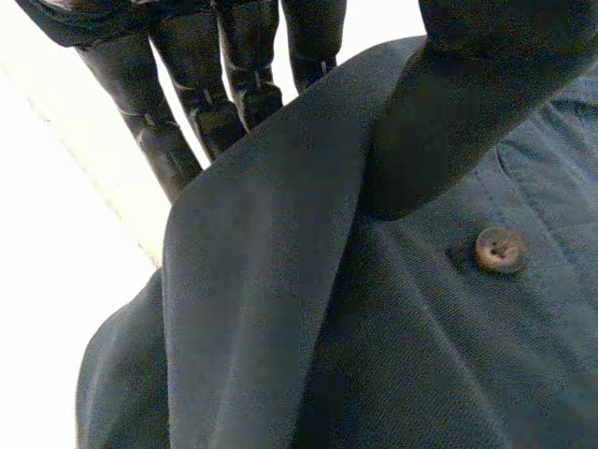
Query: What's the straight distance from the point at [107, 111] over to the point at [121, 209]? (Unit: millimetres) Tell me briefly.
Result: approx 128 millimeters
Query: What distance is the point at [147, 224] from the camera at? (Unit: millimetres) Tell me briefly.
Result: Estimated at 476 millimeters.
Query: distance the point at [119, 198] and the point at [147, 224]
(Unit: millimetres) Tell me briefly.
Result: I get 51 millimeters.
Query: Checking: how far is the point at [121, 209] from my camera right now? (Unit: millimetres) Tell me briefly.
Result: The point at [121, 209] sits about 476 millimeters away.
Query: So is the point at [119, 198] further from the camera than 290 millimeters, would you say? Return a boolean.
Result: true
